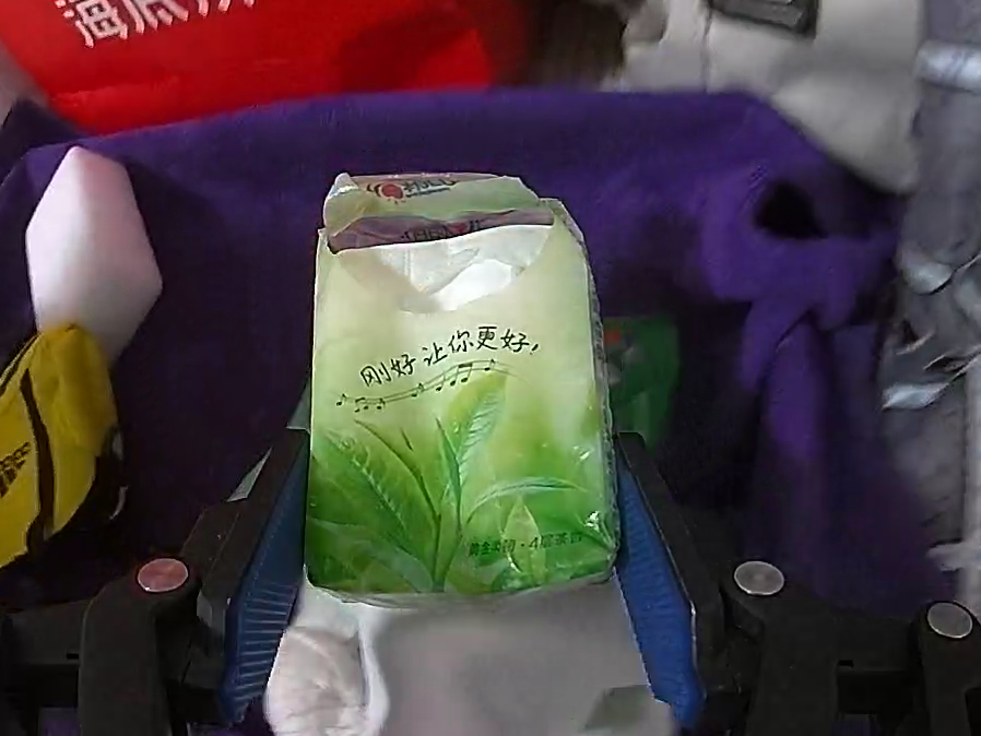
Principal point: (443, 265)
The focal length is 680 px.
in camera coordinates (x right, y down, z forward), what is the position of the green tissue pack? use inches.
(0.0, 0.8, 4.3)
